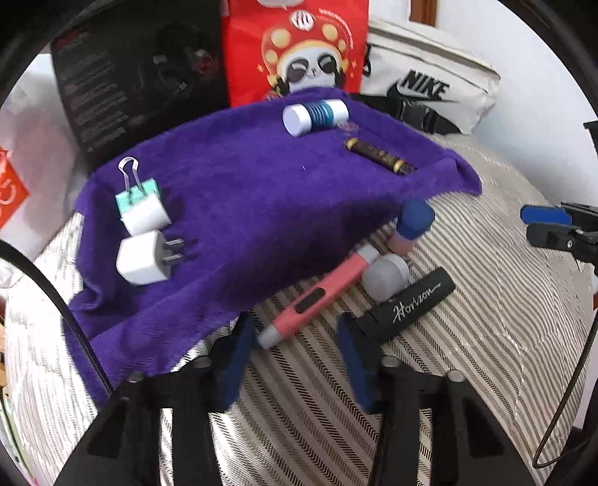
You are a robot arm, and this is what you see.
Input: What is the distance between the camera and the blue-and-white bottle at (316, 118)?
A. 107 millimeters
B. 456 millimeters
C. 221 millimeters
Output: C
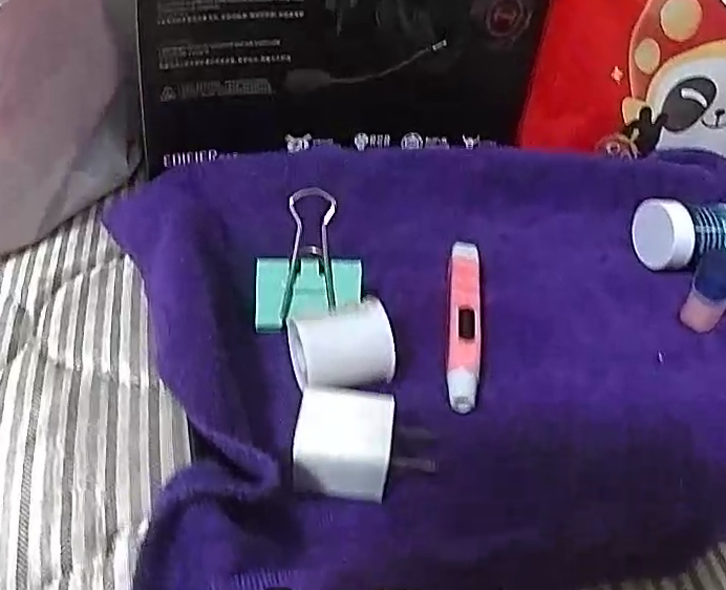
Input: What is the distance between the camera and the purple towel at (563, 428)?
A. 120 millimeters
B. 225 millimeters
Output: B
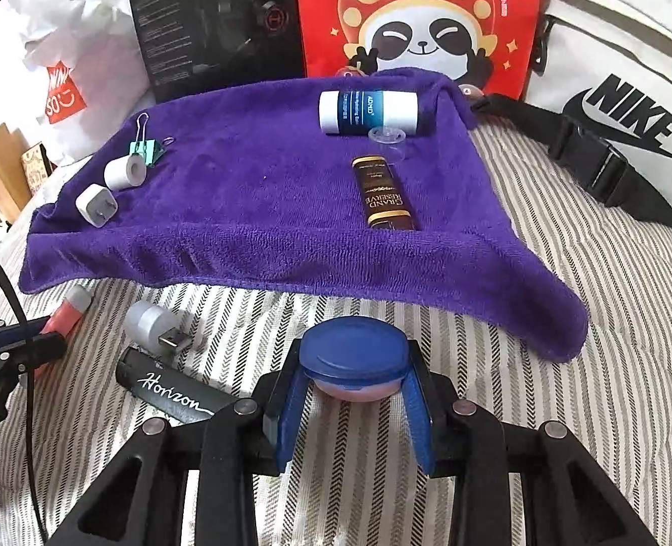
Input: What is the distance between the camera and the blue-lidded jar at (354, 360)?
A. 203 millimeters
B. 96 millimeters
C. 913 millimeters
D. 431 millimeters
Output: B
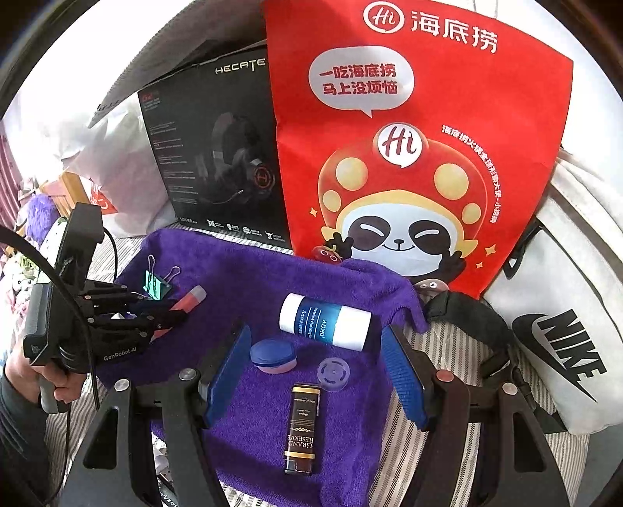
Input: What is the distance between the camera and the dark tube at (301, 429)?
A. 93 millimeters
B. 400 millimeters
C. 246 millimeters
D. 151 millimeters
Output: D
